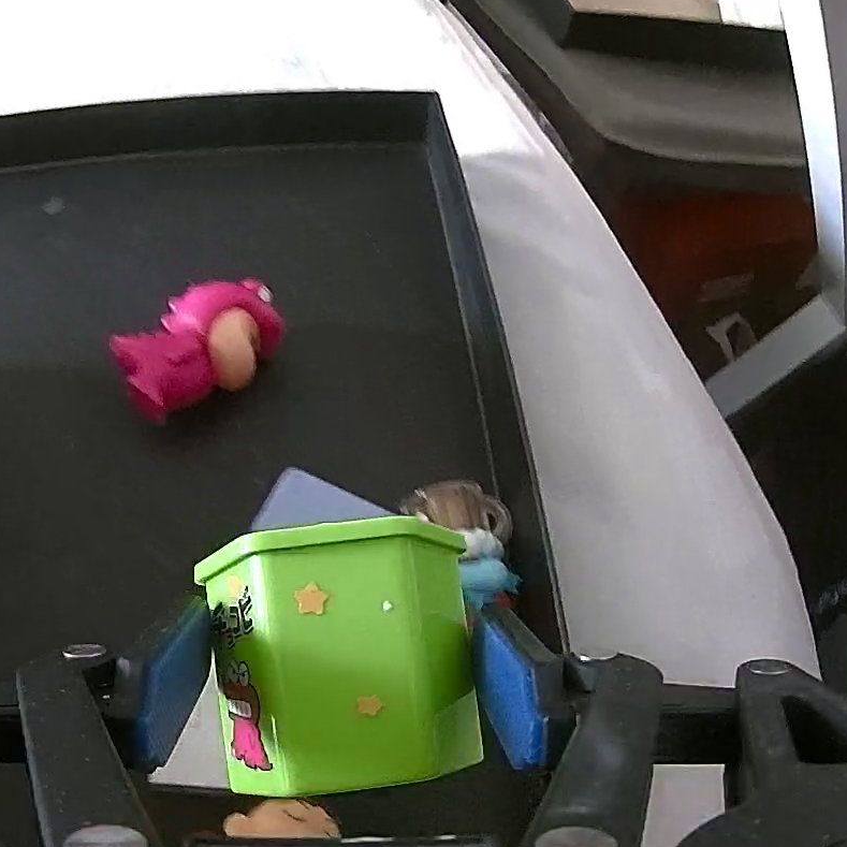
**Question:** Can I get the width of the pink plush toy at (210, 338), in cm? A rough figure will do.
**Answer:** About 3 centimeters

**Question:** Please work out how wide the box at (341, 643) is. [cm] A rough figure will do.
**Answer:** About 4 centimeters

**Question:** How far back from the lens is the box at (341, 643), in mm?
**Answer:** About 113 millimeters

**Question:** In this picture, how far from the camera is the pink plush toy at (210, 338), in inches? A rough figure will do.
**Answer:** About 10 inches

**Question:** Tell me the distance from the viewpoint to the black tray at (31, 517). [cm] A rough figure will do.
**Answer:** About 25 centimeters

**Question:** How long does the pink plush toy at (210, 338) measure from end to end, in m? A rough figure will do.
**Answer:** About 0.05 meters

